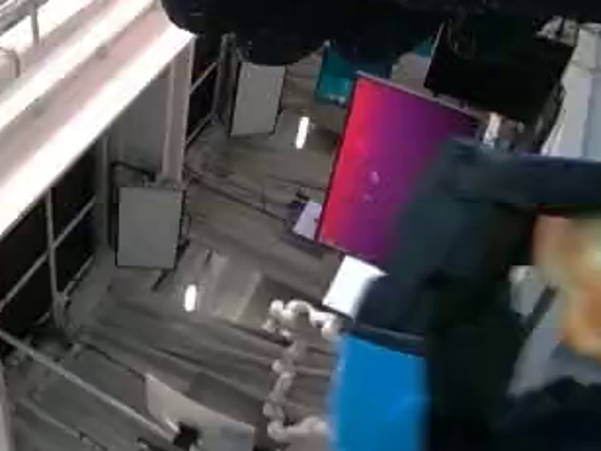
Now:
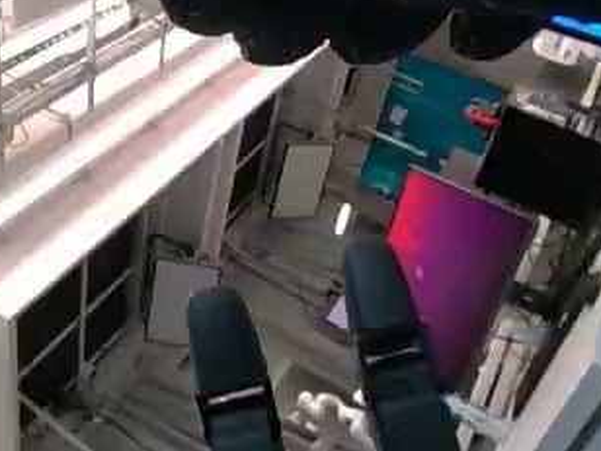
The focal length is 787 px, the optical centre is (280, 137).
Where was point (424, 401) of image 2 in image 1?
moved
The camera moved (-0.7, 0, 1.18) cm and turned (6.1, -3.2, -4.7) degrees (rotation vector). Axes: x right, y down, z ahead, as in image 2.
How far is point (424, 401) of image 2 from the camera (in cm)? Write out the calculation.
Match in image 1: it moved, so can't triangulate
Estimated depth ≈ 19.4 cm
